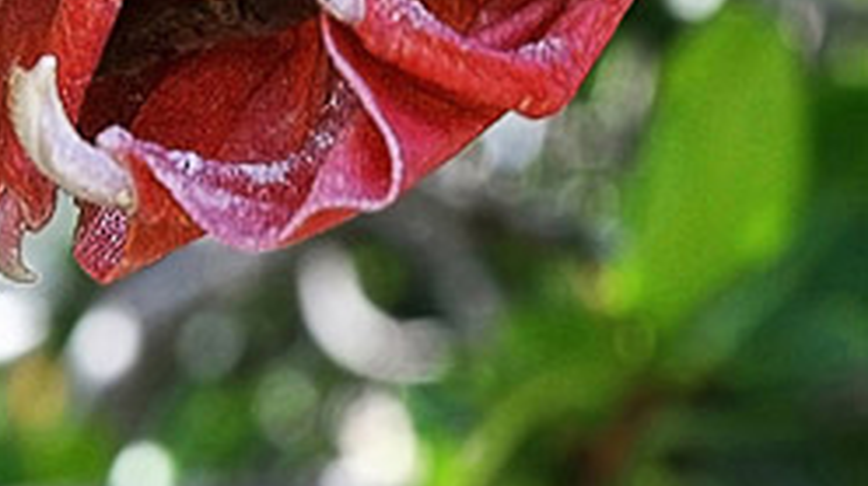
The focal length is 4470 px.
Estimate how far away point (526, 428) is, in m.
0.67
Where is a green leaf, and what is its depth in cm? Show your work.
Location: (715, 169)
Edges: (659, 326), (764, 15)
Apparent size = √((764 - 659)² + (326 - 15)²) = 328 px
True size ≈ 5.0 cm
Distance = focal length · true size / apparent size = 4470 · 5.0 / 328 = 68.1 cm
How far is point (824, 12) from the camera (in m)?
0.82
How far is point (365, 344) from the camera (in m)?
0.79
